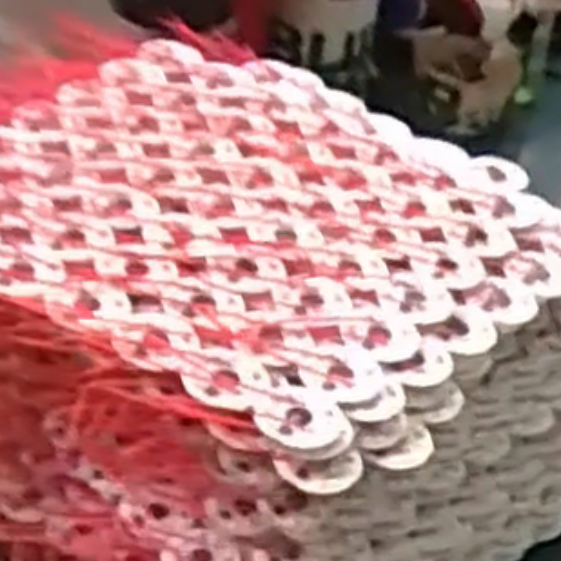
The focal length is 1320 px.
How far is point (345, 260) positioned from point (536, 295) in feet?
0.28

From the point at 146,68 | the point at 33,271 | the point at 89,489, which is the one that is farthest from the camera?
the point at 146,68

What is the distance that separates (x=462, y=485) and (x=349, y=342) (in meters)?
0.11

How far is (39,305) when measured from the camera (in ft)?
1.63

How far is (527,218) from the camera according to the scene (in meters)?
0.61

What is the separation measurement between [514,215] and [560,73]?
52.8 centimetres

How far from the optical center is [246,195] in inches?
22.87

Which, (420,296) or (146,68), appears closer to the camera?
(420,296)

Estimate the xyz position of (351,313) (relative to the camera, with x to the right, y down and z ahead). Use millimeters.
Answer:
(28, 13, 522)

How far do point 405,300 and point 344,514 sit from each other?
0.298 ft

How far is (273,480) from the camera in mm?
498

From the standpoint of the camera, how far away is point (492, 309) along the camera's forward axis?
1.797 feet

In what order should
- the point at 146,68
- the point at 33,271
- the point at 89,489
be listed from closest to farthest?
the point at 33,271, the point at 89,489, the point at 146,68

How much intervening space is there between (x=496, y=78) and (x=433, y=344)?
0.54 meters

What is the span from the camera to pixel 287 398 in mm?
479

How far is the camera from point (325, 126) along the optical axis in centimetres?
64.0

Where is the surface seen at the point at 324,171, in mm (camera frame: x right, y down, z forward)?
(20, -49, 606)

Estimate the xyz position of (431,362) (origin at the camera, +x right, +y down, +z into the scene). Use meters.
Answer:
(0.059, 0.032, 0.512)

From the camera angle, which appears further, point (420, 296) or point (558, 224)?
point (558, 224)

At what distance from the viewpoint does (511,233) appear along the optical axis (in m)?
0.59

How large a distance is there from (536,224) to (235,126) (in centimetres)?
14.7

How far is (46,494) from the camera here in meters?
0.61

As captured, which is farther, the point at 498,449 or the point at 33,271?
the point at 498,449
